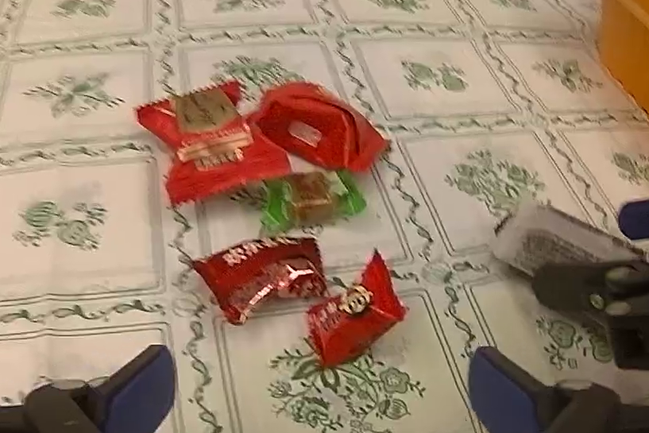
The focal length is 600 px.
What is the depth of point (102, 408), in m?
0.098
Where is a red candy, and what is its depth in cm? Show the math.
Location: (345, 324)
Edges: (314, 349), (391, 283)
Size in pixels = sqrt((391 - 314)**2 + (349 - 283)**2) = 101 px
True size ~ 3.5 cm
Depth = focal length * true size / size in pixels = 600 * 3.5 / 101 = 20.8 cm
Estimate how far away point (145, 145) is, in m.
0.267
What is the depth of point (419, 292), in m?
0.232
